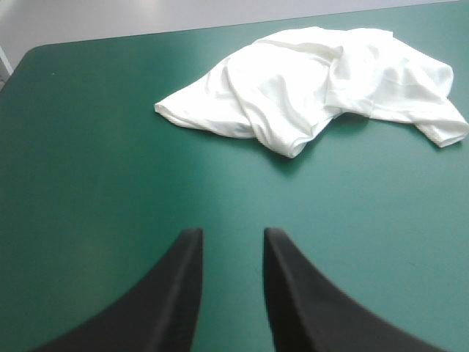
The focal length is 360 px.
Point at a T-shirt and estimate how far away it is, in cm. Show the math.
Position in the image: (322, 77)
Endpoints: (158, 102), (452, 82)
Apparent size = sqrt((452 - 158)^2 + (102 - 82)^2) = 295 px
True size: about 39.6 cm
Distance from the camera = focal length * true size / apparent size = 360 * 39.6 / 295 = 48.3 cm
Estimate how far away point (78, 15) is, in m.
0.79
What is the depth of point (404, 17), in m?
0.67
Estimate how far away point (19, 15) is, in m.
0.82
